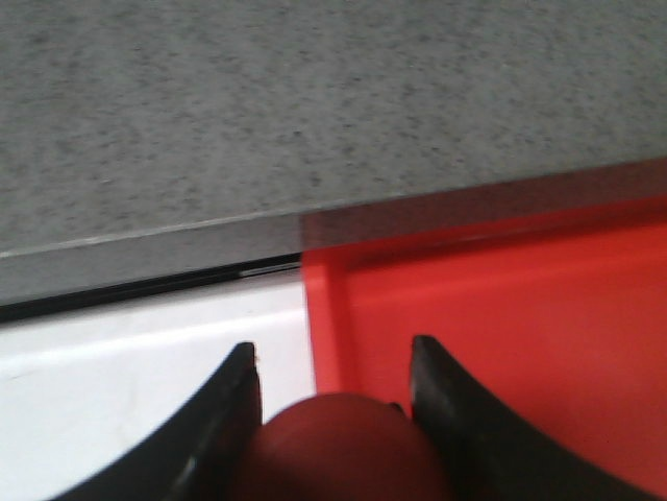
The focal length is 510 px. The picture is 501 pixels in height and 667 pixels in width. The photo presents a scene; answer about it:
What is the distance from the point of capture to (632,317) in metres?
0.295

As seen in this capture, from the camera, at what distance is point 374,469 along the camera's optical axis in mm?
88

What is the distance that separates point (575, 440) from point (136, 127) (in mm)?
276

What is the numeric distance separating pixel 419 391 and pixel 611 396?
8.83 inches

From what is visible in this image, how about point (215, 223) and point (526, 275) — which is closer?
point (215, 223)

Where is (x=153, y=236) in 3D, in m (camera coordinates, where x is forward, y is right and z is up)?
(0.234, -0.080, 0.001)

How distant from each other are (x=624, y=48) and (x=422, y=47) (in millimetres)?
102

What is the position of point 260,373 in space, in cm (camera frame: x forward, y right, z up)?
(10.4, -1.4, -2.7)

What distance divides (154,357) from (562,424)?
0.748 ft

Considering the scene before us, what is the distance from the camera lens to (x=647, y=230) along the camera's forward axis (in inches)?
12.42

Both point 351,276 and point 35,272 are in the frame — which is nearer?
point 35,272

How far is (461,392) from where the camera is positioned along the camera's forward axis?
0.285 ft

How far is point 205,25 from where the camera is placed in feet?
0.970

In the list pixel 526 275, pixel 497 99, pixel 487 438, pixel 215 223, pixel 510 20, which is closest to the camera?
pixel 487 438

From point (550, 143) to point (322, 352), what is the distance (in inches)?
5.93

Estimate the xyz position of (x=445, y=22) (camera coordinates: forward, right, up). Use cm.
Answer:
(28.4, 6.3, 11.9)

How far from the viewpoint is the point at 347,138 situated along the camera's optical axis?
0.823 ft

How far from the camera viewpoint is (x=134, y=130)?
261 mm

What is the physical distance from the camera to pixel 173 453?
7.2 cm

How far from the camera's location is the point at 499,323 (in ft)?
0.977

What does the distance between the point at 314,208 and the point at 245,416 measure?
14.8 centimetres

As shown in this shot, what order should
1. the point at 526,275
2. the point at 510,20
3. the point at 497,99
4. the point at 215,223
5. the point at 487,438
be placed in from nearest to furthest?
the point at 487,438 < the point at 215,223 < the point at 497,99 < the point at 510,20 < the point at 526,275

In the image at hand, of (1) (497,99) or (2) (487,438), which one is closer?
(2) (487,438)
